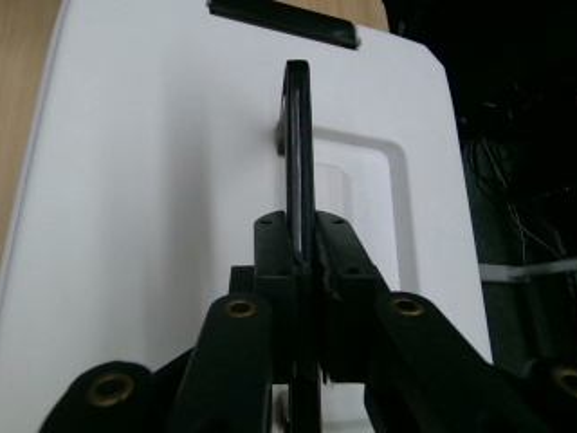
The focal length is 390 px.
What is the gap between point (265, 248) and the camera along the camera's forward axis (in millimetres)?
88

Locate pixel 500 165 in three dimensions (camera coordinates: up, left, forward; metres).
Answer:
(0.224, -0.917, 1.755)

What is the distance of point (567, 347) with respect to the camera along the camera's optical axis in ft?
5.549

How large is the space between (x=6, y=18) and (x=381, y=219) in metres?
0.339

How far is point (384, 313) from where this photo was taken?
71 millimetres

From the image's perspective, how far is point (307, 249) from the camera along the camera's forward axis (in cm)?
9.6

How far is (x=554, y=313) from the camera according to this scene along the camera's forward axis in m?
1.705

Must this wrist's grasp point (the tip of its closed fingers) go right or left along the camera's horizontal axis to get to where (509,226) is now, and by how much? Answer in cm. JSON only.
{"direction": "right", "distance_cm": 91.4}

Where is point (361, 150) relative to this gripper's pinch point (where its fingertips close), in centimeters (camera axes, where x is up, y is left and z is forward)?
(4.6, -4.2, 12.7)

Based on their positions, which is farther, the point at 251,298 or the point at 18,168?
the point at 18,168

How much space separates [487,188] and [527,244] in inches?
11.48

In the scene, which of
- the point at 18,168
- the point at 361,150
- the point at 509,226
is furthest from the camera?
the point at 509,226

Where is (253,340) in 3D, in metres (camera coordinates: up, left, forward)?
(-0.020, 0.006, 0.062)

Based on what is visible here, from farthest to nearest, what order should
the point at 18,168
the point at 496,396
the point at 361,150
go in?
1. the point at 18,168
2. the point at 361,150
3. the point at 496,396

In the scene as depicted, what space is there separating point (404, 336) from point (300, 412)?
0.114ft

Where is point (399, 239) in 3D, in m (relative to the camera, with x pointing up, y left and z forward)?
(-0.013, -0.063, 0.228)

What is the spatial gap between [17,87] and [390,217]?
304 millimetres

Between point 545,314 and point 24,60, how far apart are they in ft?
6.357

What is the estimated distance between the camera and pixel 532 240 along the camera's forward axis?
1.715m

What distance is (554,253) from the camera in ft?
5.675

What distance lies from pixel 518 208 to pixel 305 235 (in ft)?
6.226

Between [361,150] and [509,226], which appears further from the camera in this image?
[509,226]

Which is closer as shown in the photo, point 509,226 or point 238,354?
point 238,354

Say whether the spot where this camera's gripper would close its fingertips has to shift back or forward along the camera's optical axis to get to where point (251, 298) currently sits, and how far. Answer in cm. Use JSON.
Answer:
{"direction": "back", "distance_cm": 4.0}

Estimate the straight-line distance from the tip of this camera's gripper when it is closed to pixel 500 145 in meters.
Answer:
1.951

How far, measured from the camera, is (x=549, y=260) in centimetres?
173.2

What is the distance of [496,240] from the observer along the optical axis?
5.306 ft
